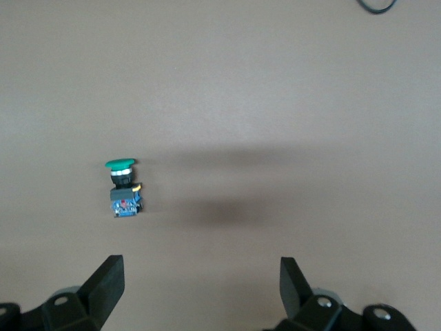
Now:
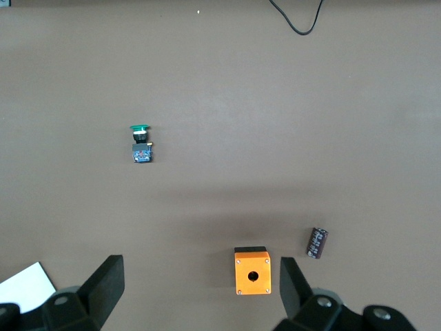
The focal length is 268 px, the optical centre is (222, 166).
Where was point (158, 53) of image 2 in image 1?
[146, 46]
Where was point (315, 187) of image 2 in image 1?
[384, 247]
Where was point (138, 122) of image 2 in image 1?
[120, 153]
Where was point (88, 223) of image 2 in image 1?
hidden
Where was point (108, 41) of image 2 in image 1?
[68, 28]
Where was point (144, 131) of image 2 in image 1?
[128, 170]
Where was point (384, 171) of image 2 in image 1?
out of view
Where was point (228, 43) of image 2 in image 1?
[257, 30]
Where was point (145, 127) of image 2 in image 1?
[128, 164]
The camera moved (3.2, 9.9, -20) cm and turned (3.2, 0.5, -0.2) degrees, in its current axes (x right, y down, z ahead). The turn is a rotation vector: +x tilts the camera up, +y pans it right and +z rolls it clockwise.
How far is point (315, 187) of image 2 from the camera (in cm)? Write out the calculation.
In image 1: (384, 247)
Lens distortion: small
With the camera's turn undone = (384, 247) rotated by (-3.2, -0.5, 0.2) degrees = (384, 264)
Disparity in y = 264 − 187 = 77 px
Pixels from centre = 264 − 166 = 98 px
Depth = (focal length × move down − pixels from centre × move ahead) ÷ disparity = (268 × 9.9 − 98 × (-20)) ÷ 77 = (2653.2 − (-1960)) ÷ 77 = 4613.2 ÷ 77 = 59.9 cm
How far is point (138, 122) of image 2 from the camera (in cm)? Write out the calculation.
In image 1: (120, 153)
Lens distortion: small
With the camera's turn undone = (120, 153) rotated by (-3.2, -0.5, 0.2) degrees = (117, 168)
Disparity in y = 168 − 122 = 46 px
Pixels from centre = 168 − 166 = 2 px
Depth = (focal length × move down − pixels from centre × move ahead) ÷ disparity = (268 × 9.9 − 2 × (-20)) ÷ 46 = (2653.2 − (-40)) ÷ 46 = 2693.2 ÷ 46 = 58.5 cm
